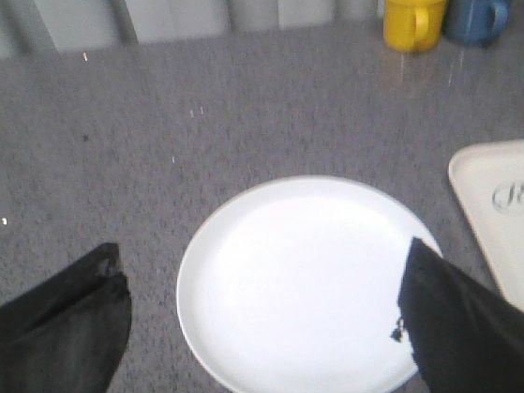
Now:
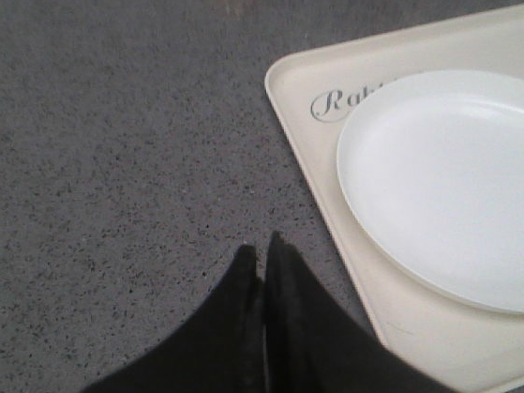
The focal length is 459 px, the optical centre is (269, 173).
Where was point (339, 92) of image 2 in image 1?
[523, 186]
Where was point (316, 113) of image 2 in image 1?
[498, 204]
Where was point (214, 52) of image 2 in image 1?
[396, 134]
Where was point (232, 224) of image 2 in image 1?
hidden
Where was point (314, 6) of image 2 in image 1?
[495, 98]
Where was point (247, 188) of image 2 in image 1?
hidden
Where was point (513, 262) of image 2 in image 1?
out of view
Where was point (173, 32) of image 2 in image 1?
[359, 113]
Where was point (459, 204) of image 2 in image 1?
out of view
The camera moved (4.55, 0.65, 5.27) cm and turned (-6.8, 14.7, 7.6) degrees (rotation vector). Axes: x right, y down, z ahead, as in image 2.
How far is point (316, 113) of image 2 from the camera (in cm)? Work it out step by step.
In image 1: (498, 204)
Lens distortion: small
With the camera's turn undone = (498, 204) rotated by (6.8, -14.7, -7.6) degrees = (364, 128)
Disparity in x = 364 − 316 = 48 px
Pixels from centre = 364 − 269 = 95 px
Depth = (focal length × move right − pixels from centre × move ahead) / disparity = (459 × 4.55 − 95 × 5.27) / 48 = (2088.45 − 500.65) / 48 = 1587.8 / 48 = 33.1 cm
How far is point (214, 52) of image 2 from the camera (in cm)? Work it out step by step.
In image 1: (396, 134)
Lens distortion: small
With the camera's turn undone = (396, 134) rotated by (6.8, -14.7, -7.6) degrees = (267, 72)
Disparity in x = 267 − 214 = 53 px
Pixels from centre = 267 − 269 = -2 px
Depth = (focal length × move right − pixels from centre × move ahead) / disparity = (459 × 4.55 − (-2) × 5.27) / 53 = (2088.45 − (-10.54)) / 53 = 2098.99 / 53 = 39.6 cm
